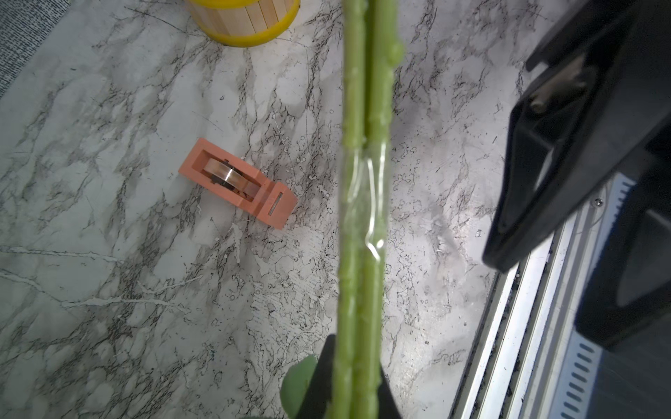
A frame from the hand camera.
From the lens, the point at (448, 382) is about 0.265m away.
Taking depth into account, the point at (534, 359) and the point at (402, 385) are 0.157m apart.
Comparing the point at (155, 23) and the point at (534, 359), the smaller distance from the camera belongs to the point at (534, 359).
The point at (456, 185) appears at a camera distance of 0.303m.
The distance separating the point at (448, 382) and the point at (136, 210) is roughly 0.417m.
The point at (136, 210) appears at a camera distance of 0.289m.
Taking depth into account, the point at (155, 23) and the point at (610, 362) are 0.715m apart.
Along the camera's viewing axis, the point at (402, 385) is 0.263m out.
